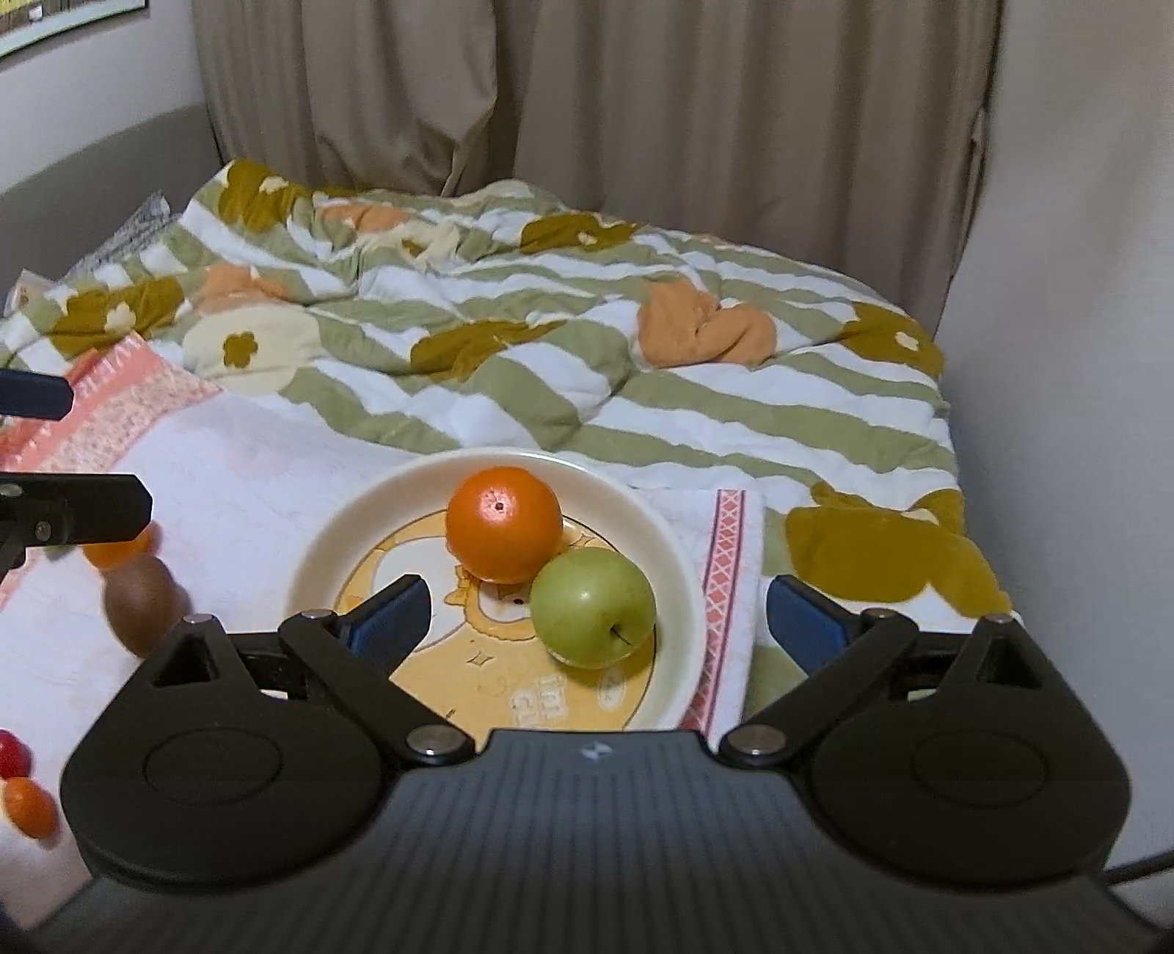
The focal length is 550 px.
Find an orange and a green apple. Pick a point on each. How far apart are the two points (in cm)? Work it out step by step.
Orange: at (503, 518), depth: about 25.1 cm
Green apple: at (593, 604), depth: about 21.8 cm
Offset in the image plane: about 5.2 cm
Depth offset = 25.1 - 21.8 = 3.3 cm
Distance = sqrt(offset in the image plane^2 + depth offset^2) = sqrt(5.2^2 + 3.3^2) = 6.2 cm
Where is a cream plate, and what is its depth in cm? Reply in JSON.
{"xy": [478, 667], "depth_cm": 23.9}
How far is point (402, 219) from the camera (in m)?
1.03
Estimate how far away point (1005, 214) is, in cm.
72.6
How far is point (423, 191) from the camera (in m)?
1.29
